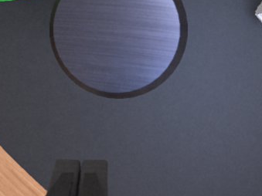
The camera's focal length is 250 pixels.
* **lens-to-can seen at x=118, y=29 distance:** 10.6 centimetres
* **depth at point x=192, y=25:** 21.6 centimetres
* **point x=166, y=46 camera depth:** 10.5 centimetres
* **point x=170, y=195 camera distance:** 26.6 centimetres
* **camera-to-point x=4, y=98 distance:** 25.9 centimetres
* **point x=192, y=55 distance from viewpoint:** 22.3 centimetres
